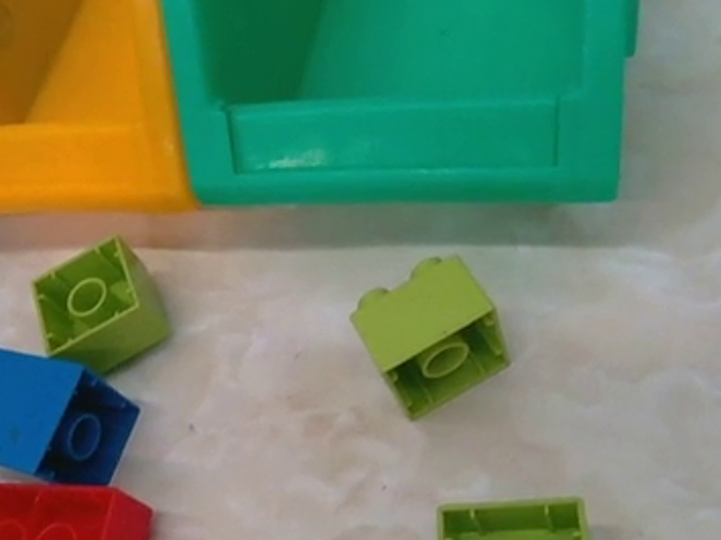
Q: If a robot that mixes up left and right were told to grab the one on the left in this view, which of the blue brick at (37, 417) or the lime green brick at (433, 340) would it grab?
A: the lime green brick
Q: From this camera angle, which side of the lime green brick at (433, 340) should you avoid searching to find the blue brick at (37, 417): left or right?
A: right
